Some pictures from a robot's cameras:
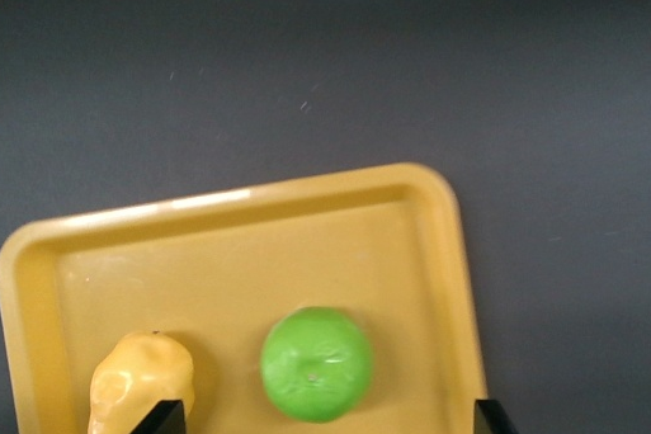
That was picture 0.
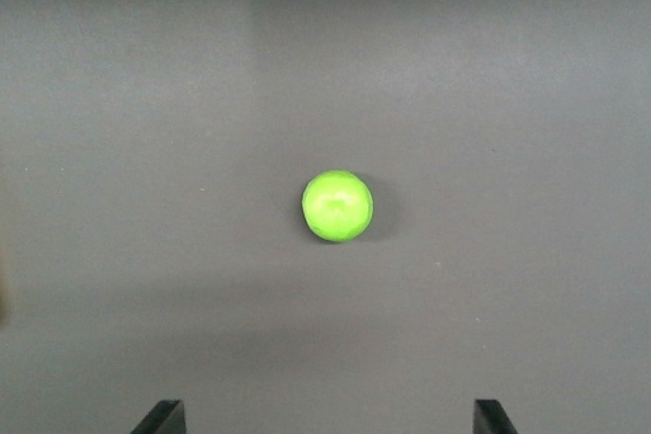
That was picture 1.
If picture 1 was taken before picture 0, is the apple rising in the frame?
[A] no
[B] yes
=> [A] no
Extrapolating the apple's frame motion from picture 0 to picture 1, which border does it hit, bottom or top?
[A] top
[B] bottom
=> [A] top
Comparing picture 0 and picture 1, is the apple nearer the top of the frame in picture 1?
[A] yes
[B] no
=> [A] yes
